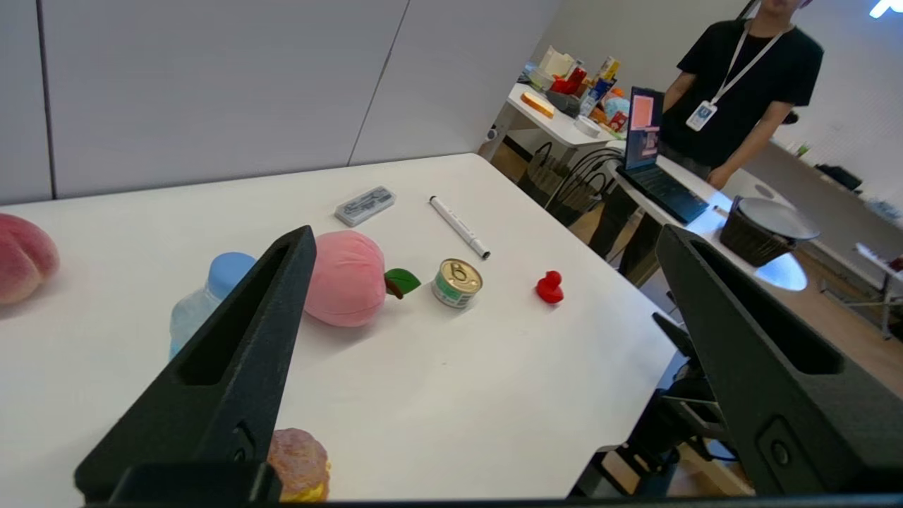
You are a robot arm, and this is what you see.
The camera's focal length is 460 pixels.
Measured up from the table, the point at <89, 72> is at 5.7 in.
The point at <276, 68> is 6.5 in above the table.
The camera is 16.1 in above the table.
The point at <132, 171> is 1.0 in above the table.
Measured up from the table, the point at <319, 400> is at 0.0 in.
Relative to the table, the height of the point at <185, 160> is 1.3 in.
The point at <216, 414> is 13.3 in above the table.
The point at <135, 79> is 5.5 in above the table.
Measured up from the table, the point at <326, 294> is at 2.1 in.
